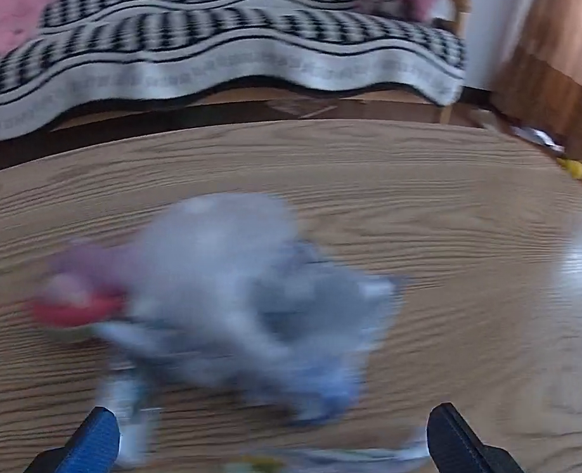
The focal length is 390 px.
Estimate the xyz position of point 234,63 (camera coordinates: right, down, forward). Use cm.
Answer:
(-13.0, -43.4, 89.3)

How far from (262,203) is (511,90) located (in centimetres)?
225.5

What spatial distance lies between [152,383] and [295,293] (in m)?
0.093

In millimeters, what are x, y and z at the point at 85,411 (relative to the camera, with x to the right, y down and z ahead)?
(-114, 93, 177)

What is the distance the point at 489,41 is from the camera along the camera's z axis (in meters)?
1.811

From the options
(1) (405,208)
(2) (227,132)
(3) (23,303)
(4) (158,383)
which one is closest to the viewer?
(4) (158,383)

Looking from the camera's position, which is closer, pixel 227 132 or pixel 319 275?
pixel 319 275

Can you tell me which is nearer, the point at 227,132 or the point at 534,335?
the point at 534,335

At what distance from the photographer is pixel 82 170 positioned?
36.3 cm

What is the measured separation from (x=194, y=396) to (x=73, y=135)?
0.917m

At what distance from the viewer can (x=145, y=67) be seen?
81.9cm

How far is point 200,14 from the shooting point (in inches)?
36.27

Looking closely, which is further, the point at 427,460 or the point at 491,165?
the point at 491,165

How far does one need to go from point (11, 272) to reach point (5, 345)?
7.2 centimetres

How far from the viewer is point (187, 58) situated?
851 millimetres

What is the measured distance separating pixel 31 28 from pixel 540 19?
231.8 cm

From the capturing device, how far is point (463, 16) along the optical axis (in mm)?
1021

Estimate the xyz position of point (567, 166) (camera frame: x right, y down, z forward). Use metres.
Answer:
(1.363, -0.408, 1.561)

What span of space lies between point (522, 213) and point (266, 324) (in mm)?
330

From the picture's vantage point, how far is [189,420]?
0.182 meters

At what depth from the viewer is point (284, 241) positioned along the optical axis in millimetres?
188

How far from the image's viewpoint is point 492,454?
0.075m

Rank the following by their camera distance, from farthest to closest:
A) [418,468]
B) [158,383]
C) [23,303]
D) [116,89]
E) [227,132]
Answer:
[116,89]
[227,132]
[23,303]
[158,383]
[418,468]
